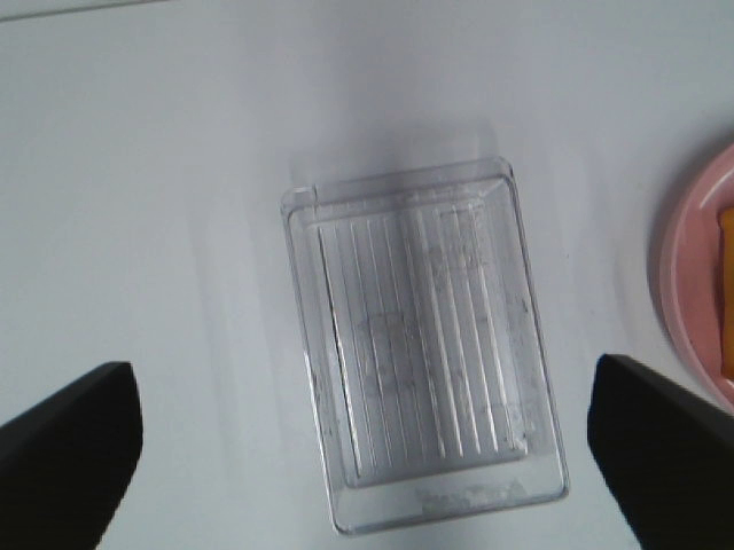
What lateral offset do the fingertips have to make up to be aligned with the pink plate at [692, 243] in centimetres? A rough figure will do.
right by 21
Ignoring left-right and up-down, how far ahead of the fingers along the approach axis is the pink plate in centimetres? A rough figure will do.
23
